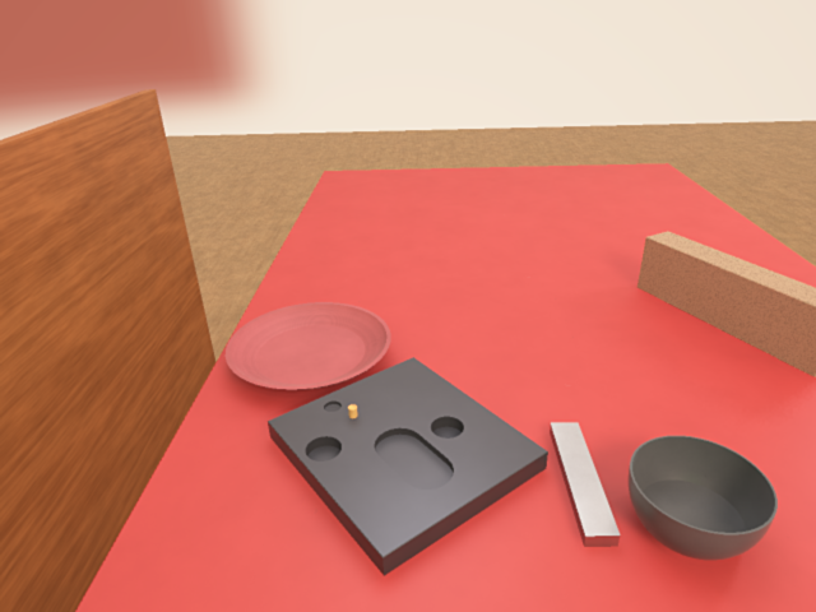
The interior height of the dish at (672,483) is 3.3 cm.
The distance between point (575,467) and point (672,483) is 6.8 cm.
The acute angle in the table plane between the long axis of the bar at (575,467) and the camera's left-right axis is 89°.
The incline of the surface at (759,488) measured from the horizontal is 84°.
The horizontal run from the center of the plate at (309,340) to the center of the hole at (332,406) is 11.0 cm.
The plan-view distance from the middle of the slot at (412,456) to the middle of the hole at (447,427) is 4.2 cm.
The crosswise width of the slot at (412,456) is 3.8 cm.
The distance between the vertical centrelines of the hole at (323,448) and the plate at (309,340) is 15.8 cm.
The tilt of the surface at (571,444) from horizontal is 0°.
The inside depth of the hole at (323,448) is 0.9 cm.
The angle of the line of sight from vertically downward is 62°.
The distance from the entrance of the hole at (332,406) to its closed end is 0.3 cm.
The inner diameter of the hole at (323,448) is 2.8 cm.
